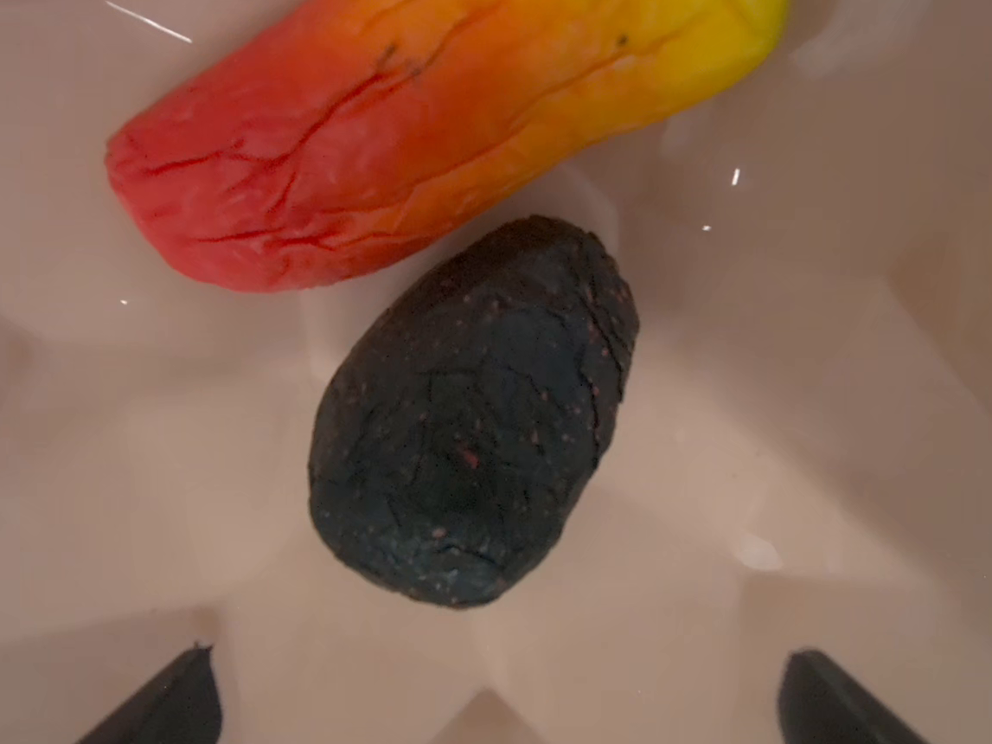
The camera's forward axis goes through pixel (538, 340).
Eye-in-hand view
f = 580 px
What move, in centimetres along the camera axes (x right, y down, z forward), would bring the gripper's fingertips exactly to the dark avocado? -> (-0.3, -4.0, 0.3)
